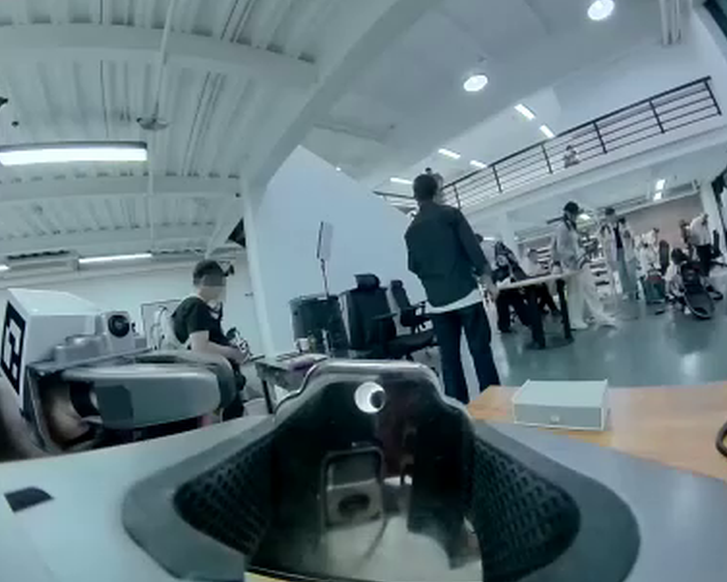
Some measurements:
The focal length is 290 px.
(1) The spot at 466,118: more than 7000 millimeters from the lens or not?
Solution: no
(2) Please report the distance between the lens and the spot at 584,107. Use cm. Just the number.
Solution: 389.9
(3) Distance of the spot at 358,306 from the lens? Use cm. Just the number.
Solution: 274.9
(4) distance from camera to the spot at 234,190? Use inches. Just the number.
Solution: 129.4
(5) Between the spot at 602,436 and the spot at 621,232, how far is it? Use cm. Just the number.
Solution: 485.3
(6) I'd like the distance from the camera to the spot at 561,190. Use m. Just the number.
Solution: 4.671
